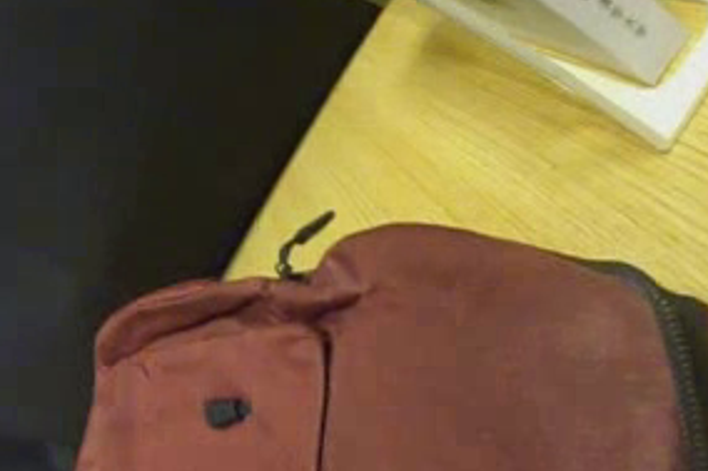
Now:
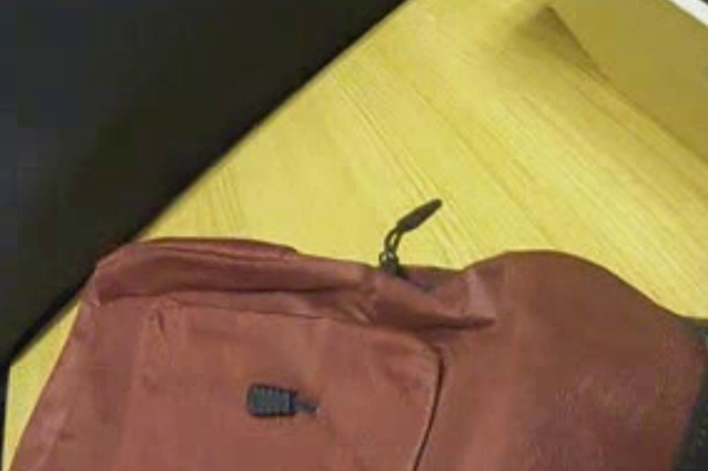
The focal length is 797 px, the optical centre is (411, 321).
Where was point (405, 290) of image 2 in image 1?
[293, 288]
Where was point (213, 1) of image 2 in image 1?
[168, 108]
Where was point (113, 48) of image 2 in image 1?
[99, 170]
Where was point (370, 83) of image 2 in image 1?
[327, 140]
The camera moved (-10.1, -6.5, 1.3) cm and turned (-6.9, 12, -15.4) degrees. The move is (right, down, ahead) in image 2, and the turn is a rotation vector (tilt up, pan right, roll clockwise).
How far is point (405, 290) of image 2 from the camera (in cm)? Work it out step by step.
Match in image 1: (293, 288)
Lens distortion: small
Without the rotation = (293, 288) rotated by (6.9, -12, 15.4) degrees = (141, 131)
Disparity in x = 141 - 405 = -264 px
Pixels from centre = 141 - 411 = -270 px
Depth = (focal length * move right - pixels from centre * move ahead) / disparity = (797 * (-10.1) - (-270) * 1.3) / (-264) = (-8049.7 - (-351)) / (-264) = -7698.7 / (-264) = 29.2 cm
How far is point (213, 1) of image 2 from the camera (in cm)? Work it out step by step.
Match in image 1: (168, 108)
Lens distortion: too large to triangulate
Depth ~ 49.4 cm
